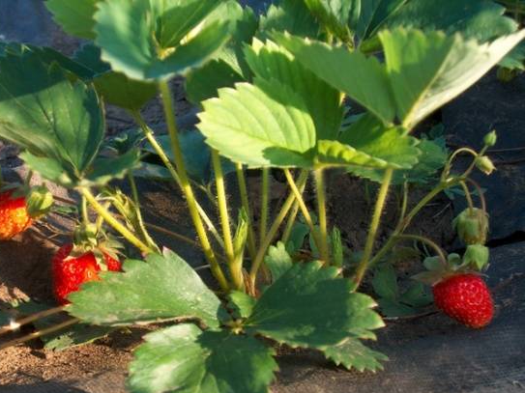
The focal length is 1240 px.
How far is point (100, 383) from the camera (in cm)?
56.4
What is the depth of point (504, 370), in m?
0.57
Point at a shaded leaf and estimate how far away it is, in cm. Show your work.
Position in the image: (146, 294)
Edges: (71, 300), (210, 291)
Span in pixels = sqrt((210 - 71)**2 + (300 - 291)**2) = 139 px
Actual span ~ 6.2 cm
Distance = focal length * actual span / span in pixels = 1240 * 6.2 / 139 = 55.3 cm
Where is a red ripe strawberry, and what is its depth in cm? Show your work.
Position in the image: (76, 270)
Edges: (52, 280), (111, 257)
Span in pixels = sqrt((111 - 52)**2 + (280 - 257)**2) = 63 px
Actual span ~ 3.1 cm
Distance = focal length * actual span / span in pixels = 1240 * 3.1 / 63 = 61.0 cm
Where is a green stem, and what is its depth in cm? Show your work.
Position in the image: (188, 185)
Edges: (159, 83), (224, 290)
Span in pixels = sqrt((224 - 159)**2 + (290 - 83)**2) = 217 px
Actual span ~ 10.0 cm
Distance = focal length * actual span / span in pixels = 1240 * 10.0 / 217 = 57.1 cm
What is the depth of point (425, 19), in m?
0.59
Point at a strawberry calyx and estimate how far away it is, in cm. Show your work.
Position in the image: (453, 265)
Edges: (413, 277), (488, 254)
Span in pixels = sqrt((488 - 413)**2 + (277 - 254)**2) = 78 px
Actual span ~ 3.9 cm
Distance = focal length * actual span / span in pixels = 1240 * 3.9 / 78 = 62.0 cm
